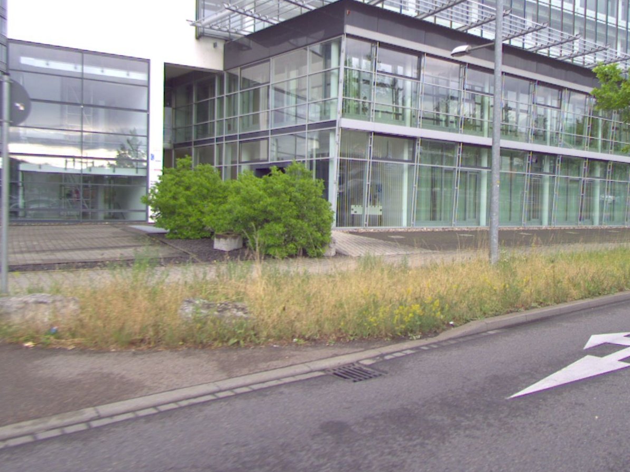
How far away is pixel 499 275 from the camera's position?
9.60 meters

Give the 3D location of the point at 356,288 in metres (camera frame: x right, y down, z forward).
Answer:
(0.63, 0.74, 7.78)

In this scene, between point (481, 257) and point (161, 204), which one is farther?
point (161, 204)

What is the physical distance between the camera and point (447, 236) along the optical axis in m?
20.6

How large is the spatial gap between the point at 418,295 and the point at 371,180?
47.5 feet

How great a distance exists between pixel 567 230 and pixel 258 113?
1759 cm

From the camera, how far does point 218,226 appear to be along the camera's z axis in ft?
52.2

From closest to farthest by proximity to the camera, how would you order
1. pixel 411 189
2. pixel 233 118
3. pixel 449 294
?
pixel 449 294
pixel 411 189
pixel 233 118

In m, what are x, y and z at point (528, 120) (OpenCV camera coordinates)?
(11.26, -5.85, 26.76)

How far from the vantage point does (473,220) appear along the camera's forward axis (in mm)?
26291

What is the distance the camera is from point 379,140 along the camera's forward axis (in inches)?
967

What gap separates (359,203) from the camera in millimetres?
24403

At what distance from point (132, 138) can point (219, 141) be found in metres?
4.63

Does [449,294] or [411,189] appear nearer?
[449,294]

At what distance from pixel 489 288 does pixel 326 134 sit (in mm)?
16279

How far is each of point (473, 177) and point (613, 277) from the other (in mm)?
17185

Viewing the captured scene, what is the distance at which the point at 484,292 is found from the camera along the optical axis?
8.20 m

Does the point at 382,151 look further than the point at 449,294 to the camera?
Yes

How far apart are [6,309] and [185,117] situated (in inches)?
1045

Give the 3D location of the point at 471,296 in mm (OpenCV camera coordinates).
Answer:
(2352, 881, 7793)

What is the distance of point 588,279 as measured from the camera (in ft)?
30.7

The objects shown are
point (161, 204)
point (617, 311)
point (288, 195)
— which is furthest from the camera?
point (161, 204)

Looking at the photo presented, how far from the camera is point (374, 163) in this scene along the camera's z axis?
2609 cm
